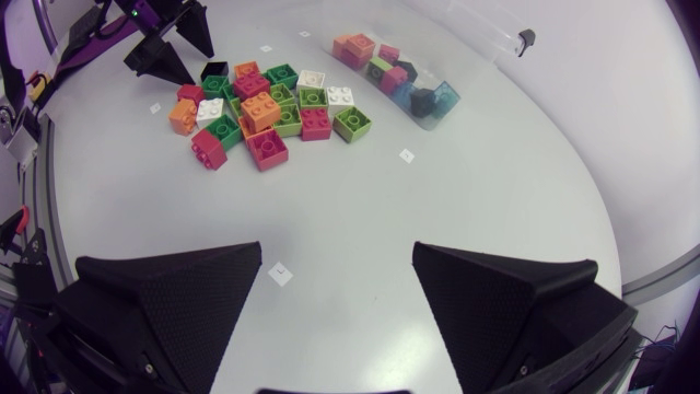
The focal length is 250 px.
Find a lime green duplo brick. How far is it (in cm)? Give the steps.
Pixel: (351, 120)
Endpoints: (340, 112), (363, 135)
Span in the image = √((363 − 340)² + (135 − 112)²) = 33 px
Actual span ≈ 3.8 cm
Depth = focal length × actual span / span in the image = 250 × 3.8 / 33 = 28.8 cm
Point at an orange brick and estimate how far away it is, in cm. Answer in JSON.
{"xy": [183, 114], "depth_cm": 23.1}
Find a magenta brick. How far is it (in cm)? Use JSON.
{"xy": [208, 148], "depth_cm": 21.7}
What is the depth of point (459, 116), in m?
0.351
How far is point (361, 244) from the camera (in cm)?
23.3
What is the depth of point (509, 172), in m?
0.318
